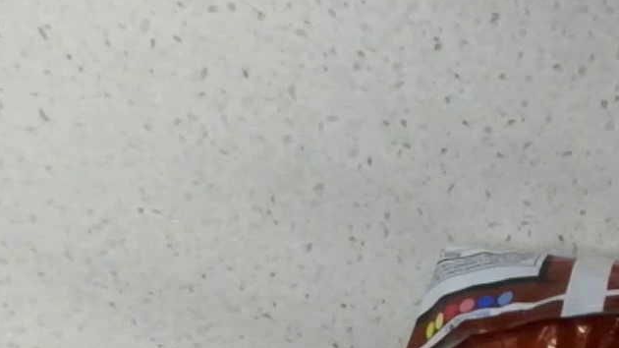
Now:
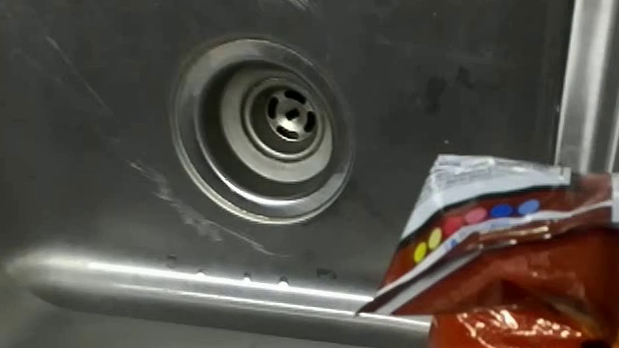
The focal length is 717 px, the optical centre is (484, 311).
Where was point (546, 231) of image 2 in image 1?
moved
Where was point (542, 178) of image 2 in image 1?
moved
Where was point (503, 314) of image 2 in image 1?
moved
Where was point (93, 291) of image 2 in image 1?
out of view
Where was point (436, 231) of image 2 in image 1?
moved
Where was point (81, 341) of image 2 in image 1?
out of view
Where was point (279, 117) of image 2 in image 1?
out of view
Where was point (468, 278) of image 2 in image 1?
moved
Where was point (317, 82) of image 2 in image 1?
out of view
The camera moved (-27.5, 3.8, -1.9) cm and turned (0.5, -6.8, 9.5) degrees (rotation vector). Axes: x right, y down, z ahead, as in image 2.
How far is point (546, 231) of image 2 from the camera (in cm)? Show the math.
Same point in image 1: it moved, so can't triangulate
Depth ≈ 14.0 cm
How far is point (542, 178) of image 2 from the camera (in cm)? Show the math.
Same point in image 1: it moved, so can't triangulate
Depth ≈ 15.7 cm
